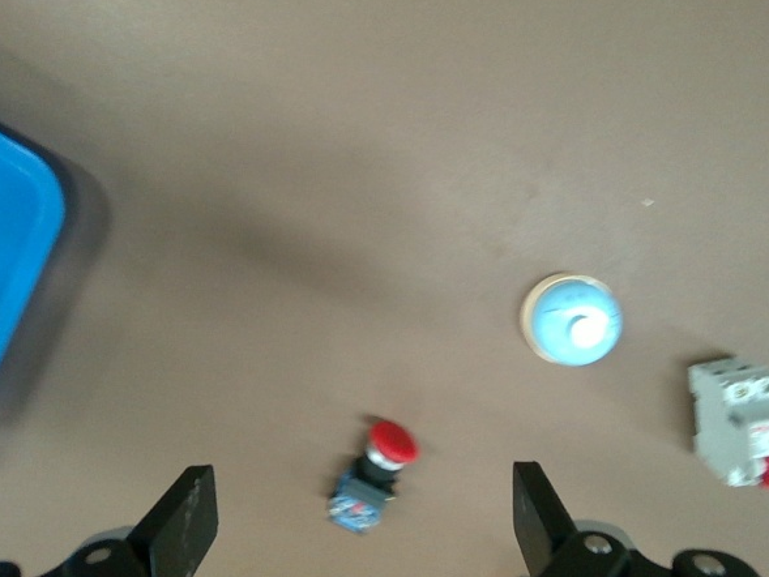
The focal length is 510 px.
Going 20 centimetres along the direction the fingers point: short of the white circuit breaker located at (752, 436) still? True or false?
Answer:
false
How far do I need to slide sideways to line up with the white circuit breaker located at (752, 436) in centimeters? A rough figure will do. Answer in a sentence.
Answer:
The sideways correction needed to align the end effector with the white circuit breaker located at (752, 436) is 24 centimetres to the right.
